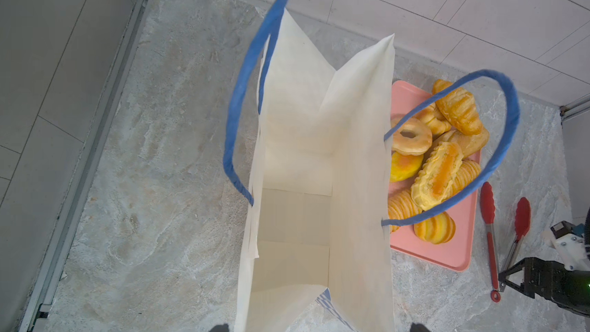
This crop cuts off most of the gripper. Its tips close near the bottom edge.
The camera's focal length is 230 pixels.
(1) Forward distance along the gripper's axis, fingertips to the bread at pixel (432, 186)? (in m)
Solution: Approximately 0.356 metres.
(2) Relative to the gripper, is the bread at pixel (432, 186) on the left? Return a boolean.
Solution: False
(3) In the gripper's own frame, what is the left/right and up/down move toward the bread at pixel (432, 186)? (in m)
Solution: Right 0.218 metres; down 0.102 metres.
